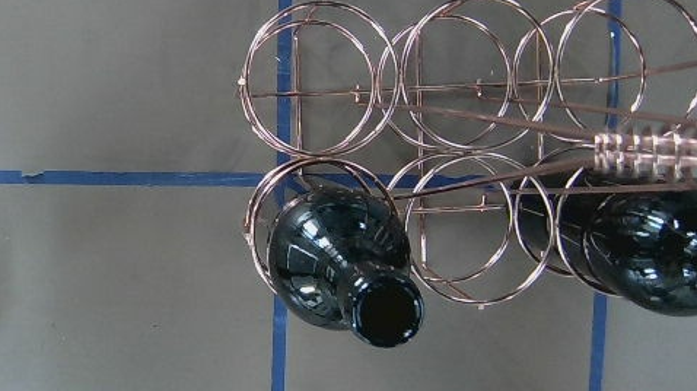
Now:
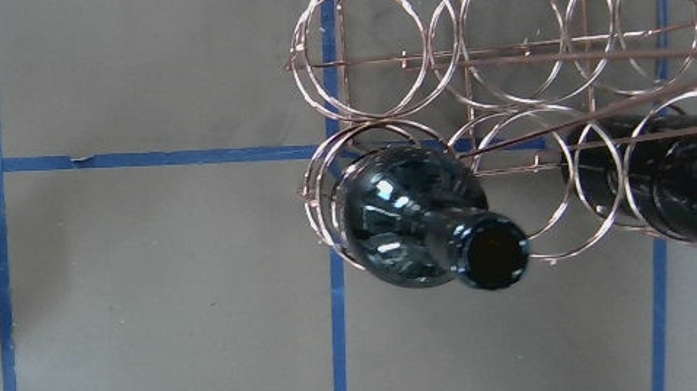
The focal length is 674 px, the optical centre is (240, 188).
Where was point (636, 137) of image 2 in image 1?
[568, 189]
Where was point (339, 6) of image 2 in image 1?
[295, 37]
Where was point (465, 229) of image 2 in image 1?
[363, 284]
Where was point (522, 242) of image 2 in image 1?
[417, 301]
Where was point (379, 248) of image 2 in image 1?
[301, 289]
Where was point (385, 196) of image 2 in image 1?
[310, 236]
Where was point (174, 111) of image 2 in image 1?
[126, 132]
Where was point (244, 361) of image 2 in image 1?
[183, 383]
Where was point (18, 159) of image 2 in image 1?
out of view
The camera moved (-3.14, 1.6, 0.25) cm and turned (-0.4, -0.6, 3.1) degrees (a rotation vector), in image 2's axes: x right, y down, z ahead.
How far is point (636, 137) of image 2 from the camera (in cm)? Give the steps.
Match in image 1: (568, 189)
Lens distortion: small
Corrected for the turn = (568, 189) rotated by (0.4, 0.6, -3.1) degrees = (576, 166)
Shift in x = 576 − 636 = -60 px
Pixels from centre = 576 − 240 = 336 px
Depth = (focal length × move right − pixels from centre × move ahead) ÷ shift = (674 × (-3.14) − 336 × 0.25) ÷ (-60) = (-2116.36 − 84) ÷ (-60) = -2200.36 ÷ (-60) = 36.7 cm
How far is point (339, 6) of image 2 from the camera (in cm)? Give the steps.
Match in image 1: (295, 37)
Lens distortion: small
Corrected for the turn = (295, 37) rotated by (0.4, 0.6, -3.1) degrees = (294, 29)
Shift in x = 294 − 339 = -45 px
Pixels from centre = 294 − 240 = 54 px
Depth = (focal length × move right − pixels from centre × move ahead) ÷ shift = (674 × (-3.14) − 54 × 0.25) ÷ (-45) = (-2116.36 − 13.5) ÷ (-45) = -2129.86 ÷ (-45) = 47.3 cm
